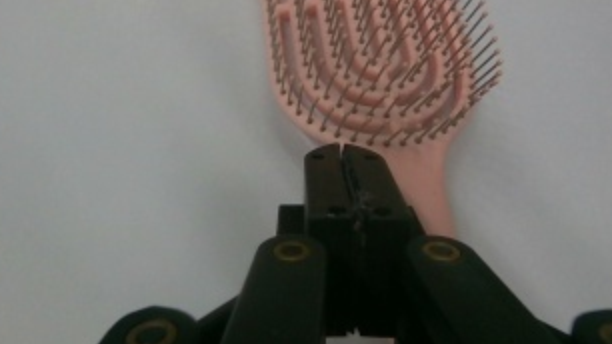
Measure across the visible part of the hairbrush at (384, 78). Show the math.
Real span ≈ 8.4 cm
Endpoints: (271, 78), (499, 78)
Span in pixels = 499 - 271 = 228 px
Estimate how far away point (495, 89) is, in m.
0.159
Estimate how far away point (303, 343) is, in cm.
5.4
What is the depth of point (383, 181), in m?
0.090
